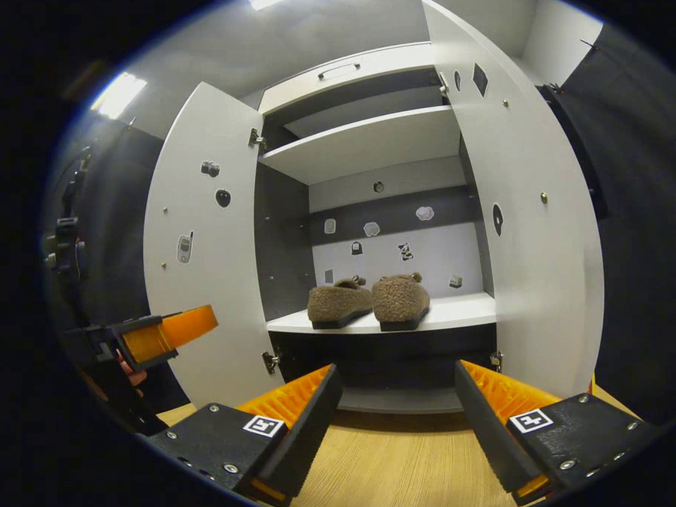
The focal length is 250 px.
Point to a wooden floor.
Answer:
(401, 464)

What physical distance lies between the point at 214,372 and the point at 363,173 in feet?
2.35

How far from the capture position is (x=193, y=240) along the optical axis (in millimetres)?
368

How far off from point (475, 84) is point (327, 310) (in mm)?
432

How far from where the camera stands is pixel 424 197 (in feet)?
2.11

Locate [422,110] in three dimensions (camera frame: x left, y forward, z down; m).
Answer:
(-0.151, 0.379, -0.333)

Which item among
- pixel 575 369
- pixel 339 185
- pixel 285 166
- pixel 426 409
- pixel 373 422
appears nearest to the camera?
pixel 575 369

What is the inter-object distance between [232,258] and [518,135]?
495 millimetres

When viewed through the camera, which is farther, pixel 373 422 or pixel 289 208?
pixel 289 208

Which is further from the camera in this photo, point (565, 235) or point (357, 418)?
point (357, 418)

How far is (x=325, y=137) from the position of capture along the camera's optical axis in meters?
0.47

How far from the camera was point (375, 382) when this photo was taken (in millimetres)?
477

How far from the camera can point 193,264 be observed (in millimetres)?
364

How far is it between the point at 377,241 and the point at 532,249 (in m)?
0.56

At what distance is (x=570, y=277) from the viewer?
0.09 metres

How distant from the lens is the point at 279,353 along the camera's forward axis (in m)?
0.51

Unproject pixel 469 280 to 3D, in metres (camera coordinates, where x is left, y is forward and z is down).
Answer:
(-0.371, 0.597, 0.091)

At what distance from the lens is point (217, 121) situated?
39.8 centimetres
